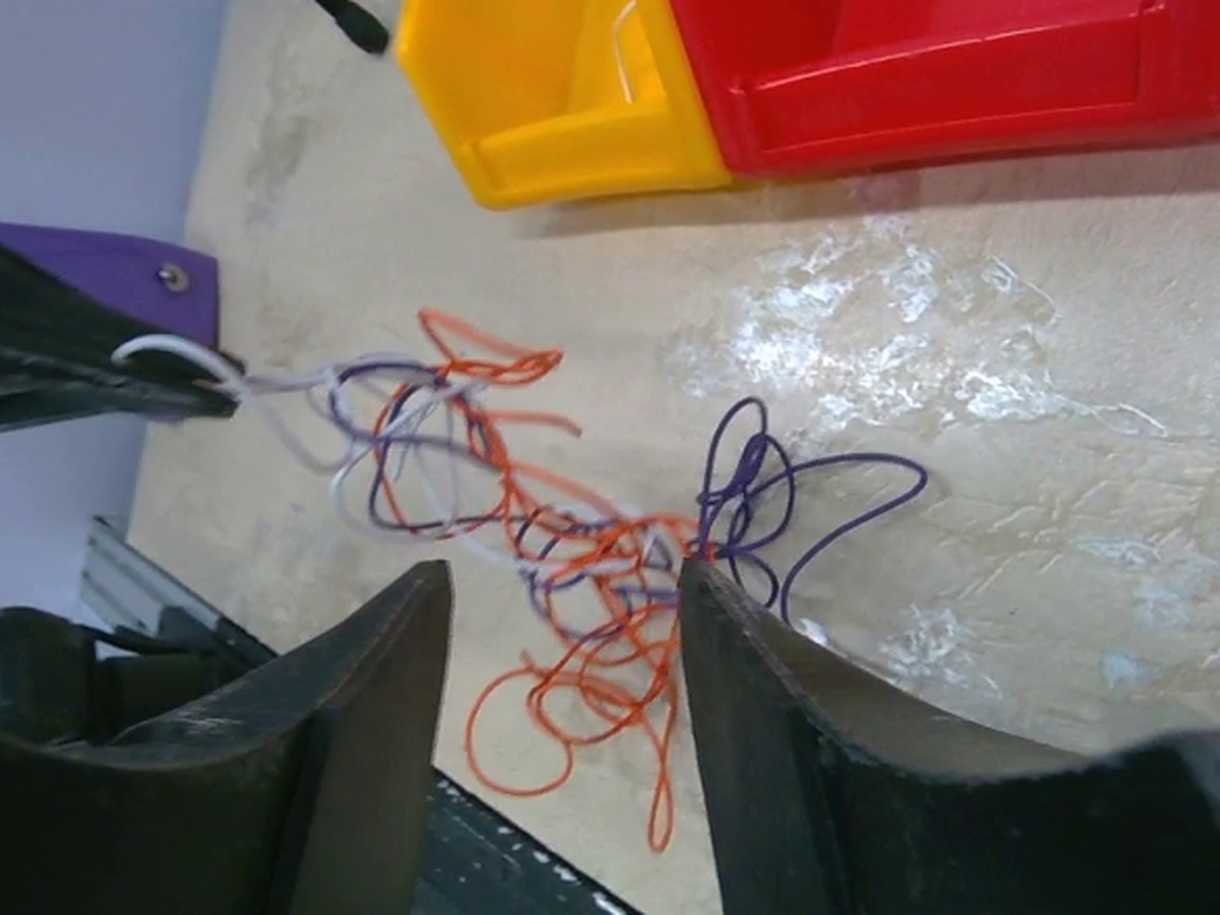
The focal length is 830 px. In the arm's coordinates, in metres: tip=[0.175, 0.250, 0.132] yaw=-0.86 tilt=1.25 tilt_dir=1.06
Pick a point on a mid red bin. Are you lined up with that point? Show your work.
Mid red bin: at (832, 69)
Where the gripper would land if it went straight down: (865, 610)
Error right in the image ≈ 0.028 m (as if seen from straight overhead; perspective puts the point's pixel left of the landing spot)
Error up in the image ≈ 0.132 m
Image right, in the arm's axes = (cos(yaw), sin(yaw)) = (cos(-0.86), sin(-0.86)) = (0.652, -0.758)
Image up, in the arm's axes = (-sin(yaw), cos(yaw)) = (0.758, 0.652)
Move = error right × image right + error up × image up = 0.028 × (0.652, -0.758) + 0.132 × (0.758, 0.652) = (0.118, 0.065) m
Goal = tip + move = (0.175, 0.250) + (0.118, 0.065) = (0.293, 0.315) m
Distance to move = √(0.118² + 0.065²) = 0.135 m
Lined up (within 0.02 m)? 0.135 ≥ 0.02, so no
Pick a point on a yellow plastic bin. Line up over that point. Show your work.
Yellow plastic bin: at (548, 72)
Where the gripper would land if it went straight down: (865, 610)
Error right in the image ≈ -0.101 m
Error up in the image ≈ 0.219 m
Image right, in the arm's axes = (cos(yaw), sin(yaw)) = (cos(-0.86), sin(-0.86)) = (0.652, -0.758)
Image up, in the arm's axes = (-sin(yaw), cos(yaw)) = (0.758, 0.652)
Move = error right × image right + error up × image up = -0.101 × (0.652, -0.758) + 0.219 × (0.758, 0.652) = (0.100, 0.219) m
Goal = tip + move = (0.175, 0.250) + (0.100, 0.219) = (0.275, 0.469) m
Distance to move = √(0.100² + 0.219²) = 0.241 m
Lined up to begin with (within 0.02 m)? 0.241 ≥ 0.02, so no
